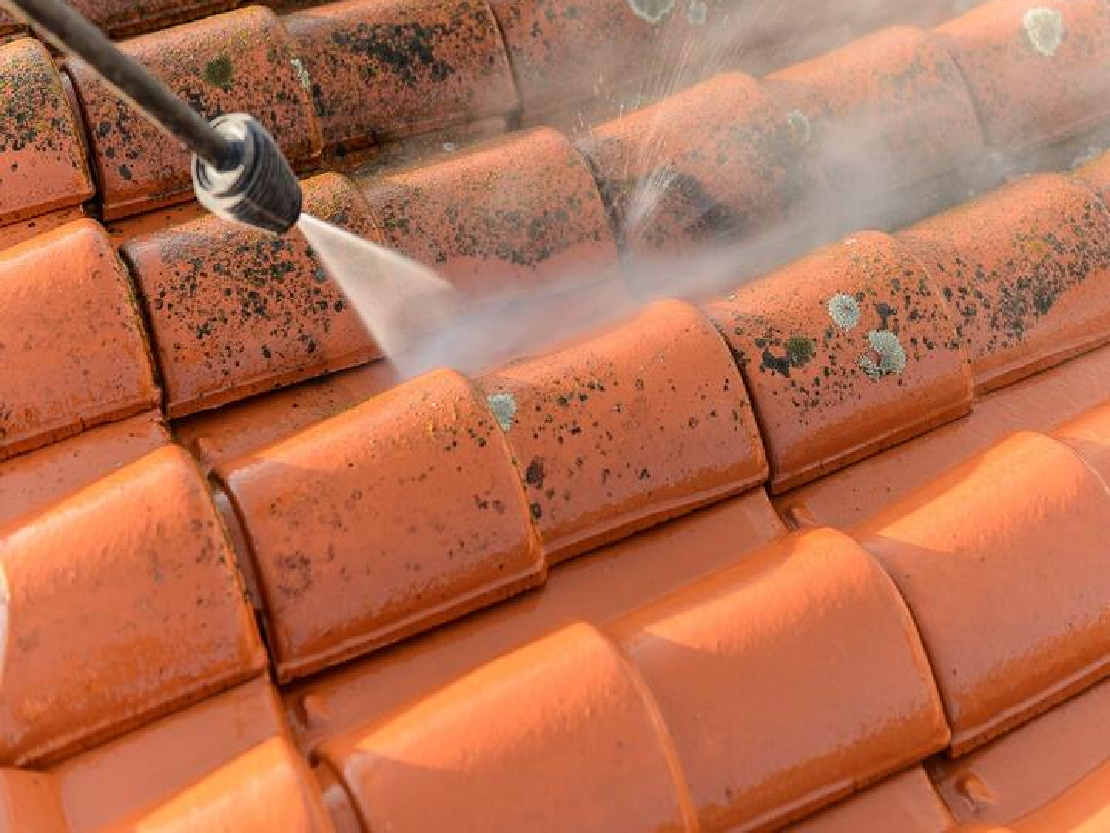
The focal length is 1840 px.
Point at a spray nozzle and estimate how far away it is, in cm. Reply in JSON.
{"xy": [248, 176], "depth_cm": 112.6}
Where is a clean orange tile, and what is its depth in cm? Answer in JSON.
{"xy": [1018, 582], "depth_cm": 127.8}
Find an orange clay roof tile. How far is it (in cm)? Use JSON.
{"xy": [372, 515], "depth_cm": 124.7}
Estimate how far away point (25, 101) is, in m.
1.44
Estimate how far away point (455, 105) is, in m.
1.62
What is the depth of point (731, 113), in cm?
156.6
